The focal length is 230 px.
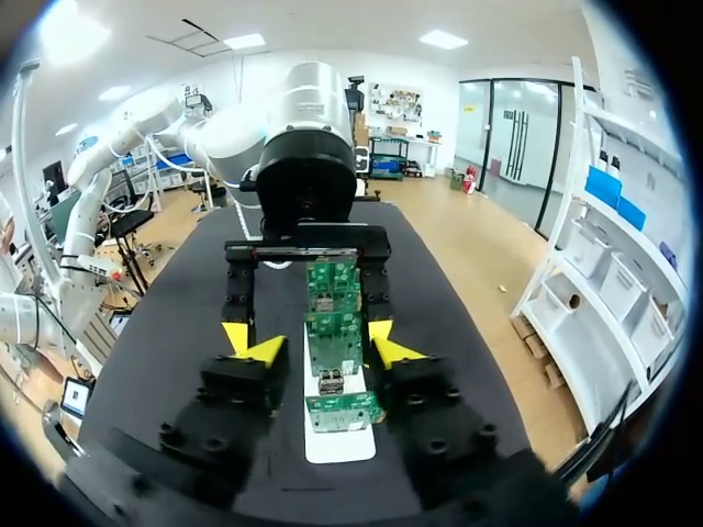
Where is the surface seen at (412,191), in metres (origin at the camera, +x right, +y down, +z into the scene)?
(1.127, -0.953, 3.236)

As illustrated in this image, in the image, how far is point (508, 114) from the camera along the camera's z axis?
2.50 metres

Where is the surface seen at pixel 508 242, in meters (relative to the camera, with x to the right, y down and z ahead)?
(1.940, -0.152, 2.102)

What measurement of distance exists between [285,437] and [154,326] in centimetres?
31.4

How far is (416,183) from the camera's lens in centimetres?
357.9

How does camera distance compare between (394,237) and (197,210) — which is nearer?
(394,237)

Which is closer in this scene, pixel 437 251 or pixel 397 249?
pixel 397 249

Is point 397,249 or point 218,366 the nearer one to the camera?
point 218,366

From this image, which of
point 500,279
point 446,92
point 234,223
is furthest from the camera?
point 446,92

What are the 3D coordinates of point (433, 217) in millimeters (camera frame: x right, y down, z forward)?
(1112, -433, 2486)

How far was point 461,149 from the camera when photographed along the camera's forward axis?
3863 mm

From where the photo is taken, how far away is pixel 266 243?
0.18 meters

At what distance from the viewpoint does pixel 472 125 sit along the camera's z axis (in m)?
3.35

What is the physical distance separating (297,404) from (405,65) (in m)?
4.55

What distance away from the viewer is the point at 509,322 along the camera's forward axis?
1.20 meters

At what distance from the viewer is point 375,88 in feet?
10.20

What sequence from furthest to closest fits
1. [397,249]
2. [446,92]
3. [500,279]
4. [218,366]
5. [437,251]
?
[446,92] > [437,251] > [500,279] > [397,249] > [218,366]

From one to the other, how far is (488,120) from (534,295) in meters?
3.50

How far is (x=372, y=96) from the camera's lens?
10.446ft

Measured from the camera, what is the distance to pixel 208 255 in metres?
0.53

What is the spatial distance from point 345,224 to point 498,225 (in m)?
3.08

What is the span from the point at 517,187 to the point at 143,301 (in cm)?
431.3

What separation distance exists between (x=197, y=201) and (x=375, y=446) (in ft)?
12.27
